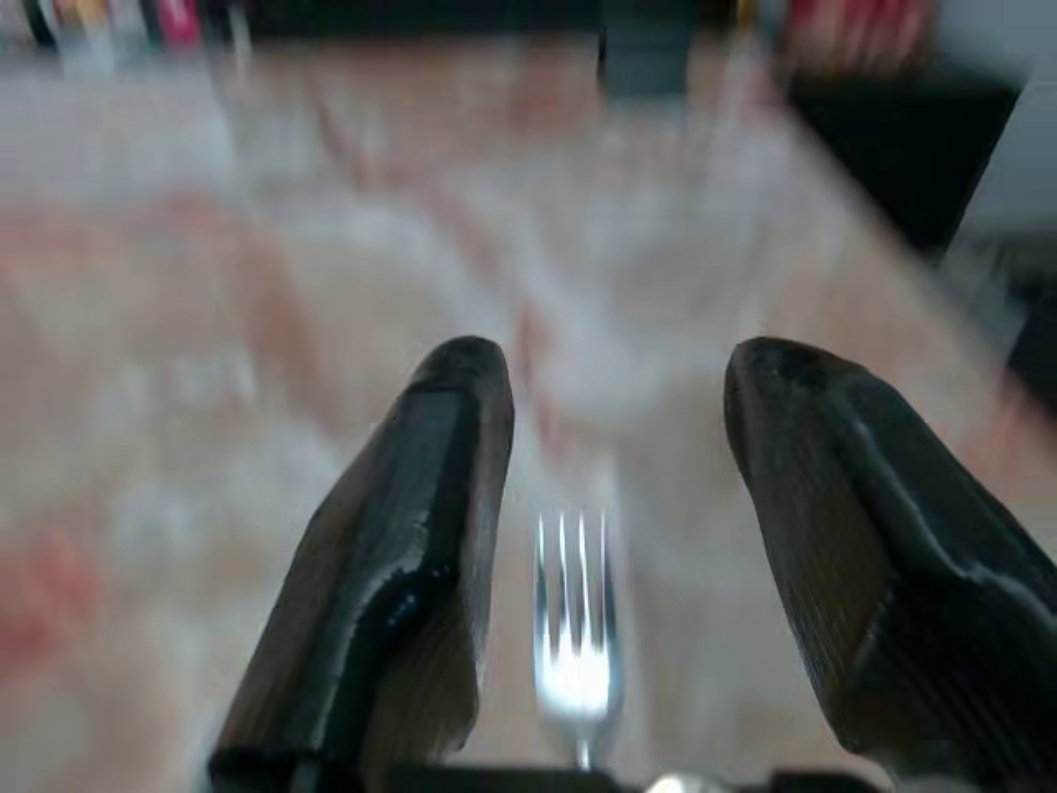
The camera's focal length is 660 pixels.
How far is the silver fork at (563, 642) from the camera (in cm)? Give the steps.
Real span ≈ 2.2 cm
Endpoints: (533, 645), (617, 638)
Apparent span = √((617 - 533)² + (645 - 638)²) = 84 px
Depth = focal length × real span / apparent span = 660 × 2.2 / 84 = 17.3 cm
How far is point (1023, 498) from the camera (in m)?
0.211
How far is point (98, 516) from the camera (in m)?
0.211
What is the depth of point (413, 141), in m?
0.503
